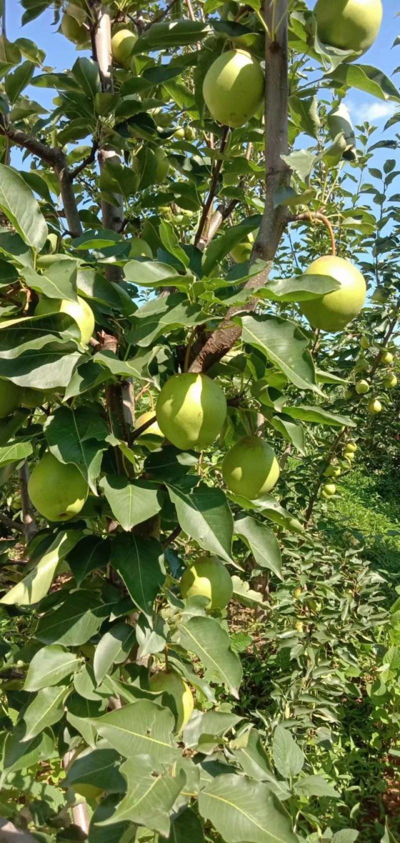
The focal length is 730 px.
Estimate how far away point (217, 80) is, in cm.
73.1
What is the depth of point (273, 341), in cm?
64.1
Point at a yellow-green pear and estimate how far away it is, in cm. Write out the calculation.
Position in the image: (338, 299)
Edge pixels: (327, 330), (343, 258)
Span in pixels = √((343 - 327)² + (330 - 258)²) = 74 px
Real span ≈ 7.3 cm
Distance from the camera = focal length · real span / span in pixels = 730 · 7.3 / 74 = 72.0 cm
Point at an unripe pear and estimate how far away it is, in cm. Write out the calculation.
Position in the image: (233, 88)
Edge pixels: (228, 125), (239, 50)
Span in pixels = √((239 - 228)² + (125 - 50)²) = 76 px
Real span ≈ 7.6 cm
Distance from the camera = focal length · real span / span in pixels = 730 · 7.6 / 76 = 73.0 cm
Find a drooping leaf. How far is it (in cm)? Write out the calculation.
Position in the image: (212, 650)
Edge pixels: (189, 620), (237, 697)
Span in pixels = √((237 - 189)² + (697 - 620)²) = 91 px
Real span ≈ 9.6 cm
Distance from the camera = focal length · real span / span in pixels = 730 · 9.6 / 91 = 77.0 cm
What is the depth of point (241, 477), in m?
0.773
